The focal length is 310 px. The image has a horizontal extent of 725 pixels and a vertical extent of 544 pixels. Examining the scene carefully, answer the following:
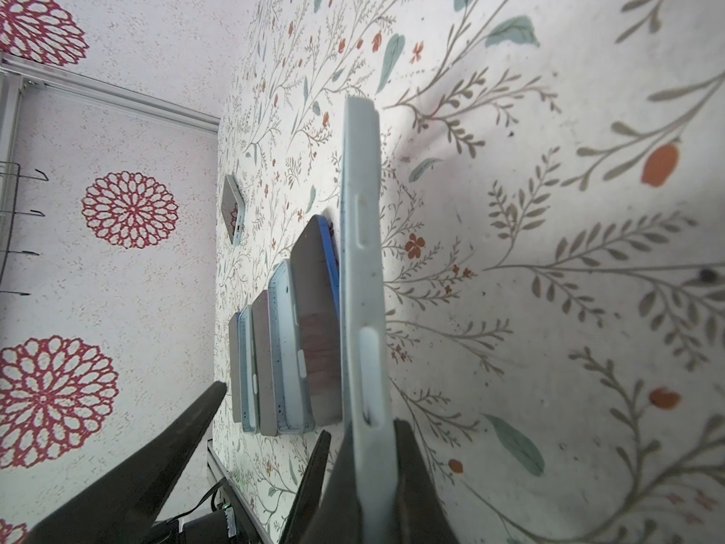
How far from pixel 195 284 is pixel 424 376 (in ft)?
2.46

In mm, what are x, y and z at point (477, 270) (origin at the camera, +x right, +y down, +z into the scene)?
(51, -1, 130)

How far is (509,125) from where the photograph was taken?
119 mm

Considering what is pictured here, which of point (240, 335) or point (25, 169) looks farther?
point (25, 169)

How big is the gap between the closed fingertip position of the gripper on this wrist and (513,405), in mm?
57

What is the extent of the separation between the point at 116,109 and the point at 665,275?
3.272 feet

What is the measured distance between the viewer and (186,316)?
2.445ft

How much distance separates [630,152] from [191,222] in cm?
86.5

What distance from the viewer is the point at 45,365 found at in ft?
2.01

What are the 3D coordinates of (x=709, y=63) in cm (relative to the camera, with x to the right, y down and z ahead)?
(9.1, -5.1, 7.2)

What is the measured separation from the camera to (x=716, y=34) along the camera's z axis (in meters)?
0.07

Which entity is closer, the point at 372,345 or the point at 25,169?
the point at 372,345

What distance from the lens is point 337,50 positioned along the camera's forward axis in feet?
0.82

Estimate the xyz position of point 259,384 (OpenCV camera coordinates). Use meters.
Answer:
(-0.120, 0.125, 0.374)

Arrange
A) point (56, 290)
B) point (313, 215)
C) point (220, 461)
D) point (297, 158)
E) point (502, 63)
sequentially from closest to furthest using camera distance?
point (502, 63) < point (313, 215) < point (297, 158) < point (220, 461) < point (56, 290)

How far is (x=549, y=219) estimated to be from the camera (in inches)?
4.14

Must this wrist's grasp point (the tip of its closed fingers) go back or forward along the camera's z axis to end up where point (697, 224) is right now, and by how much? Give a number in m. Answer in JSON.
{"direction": "back", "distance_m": 0.022}

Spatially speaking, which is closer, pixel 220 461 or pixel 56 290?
pixel 220 461

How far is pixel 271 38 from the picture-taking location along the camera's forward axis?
16.45 inches

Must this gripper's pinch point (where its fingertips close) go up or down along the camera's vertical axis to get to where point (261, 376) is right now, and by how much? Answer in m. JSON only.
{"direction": "down", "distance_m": 0.065}

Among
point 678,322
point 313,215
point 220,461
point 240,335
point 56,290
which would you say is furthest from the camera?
point 56,290

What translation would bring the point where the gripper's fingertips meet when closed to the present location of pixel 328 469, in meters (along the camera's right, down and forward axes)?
(-0.030, 0.091, 0.139)

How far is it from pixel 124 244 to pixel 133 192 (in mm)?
116

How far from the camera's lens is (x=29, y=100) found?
0.66 m

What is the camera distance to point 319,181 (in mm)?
273

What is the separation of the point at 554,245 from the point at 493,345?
4.4 centimetres

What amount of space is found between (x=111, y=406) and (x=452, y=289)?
784 mm
